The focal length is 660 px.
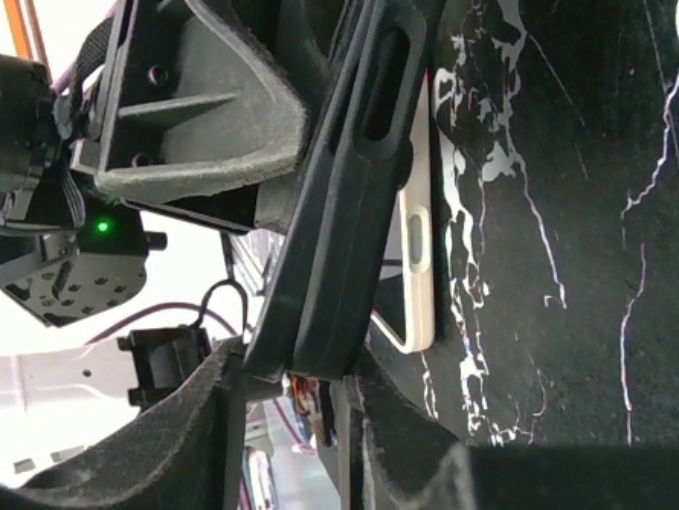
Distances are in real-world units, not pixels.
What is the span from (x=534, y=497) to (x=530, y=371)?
0.184m

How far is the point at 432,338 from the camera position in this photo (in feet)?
0.863

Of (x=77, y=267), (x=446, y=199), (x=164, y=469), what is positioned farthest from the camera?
(x=77, y=267)

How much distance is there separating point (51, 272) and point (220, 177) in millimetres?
190

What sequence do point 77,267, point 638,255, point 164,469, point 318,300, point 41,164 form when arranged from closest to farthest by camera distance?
1. point 164,469
2. point 318,300
3. point 638,255
4. point 41,164
5. point 77,267

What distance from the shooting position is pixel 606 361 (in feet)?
0.558

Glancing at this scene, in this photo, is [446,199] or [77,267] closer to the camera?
[446,199]

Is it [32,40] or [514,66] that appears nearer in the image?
[514,66]

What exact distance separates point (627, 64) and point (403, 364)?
201mm

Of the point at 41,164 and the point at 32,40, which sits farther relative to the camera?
the point at 32,40

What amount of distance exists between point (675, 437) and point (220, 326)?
0.564m

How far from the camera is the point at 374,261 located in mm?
131

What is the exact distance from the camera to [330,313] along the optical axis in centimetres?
13.0

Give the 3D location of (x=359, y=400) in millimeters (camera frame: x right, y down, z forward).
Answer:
(3, 23, 104)

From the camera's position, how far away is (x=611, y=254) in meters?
0.160

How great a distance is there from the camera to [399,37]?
0.130 meters

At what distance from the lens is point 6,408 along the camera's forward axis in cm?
46.2

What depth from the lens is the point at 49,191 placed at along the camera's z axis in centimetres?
30.5

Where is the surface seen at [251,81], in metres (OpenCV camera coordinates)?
(-0.024, -0.046, 0.176)

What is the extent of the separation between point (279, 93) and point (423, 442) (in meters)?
0.103

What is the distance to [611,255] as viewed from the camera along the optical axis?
0.160 m

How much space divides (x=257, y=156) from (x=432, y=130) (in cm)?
9.0

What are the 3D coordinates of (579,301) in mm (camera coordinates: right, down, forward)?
(63, 12, 176)
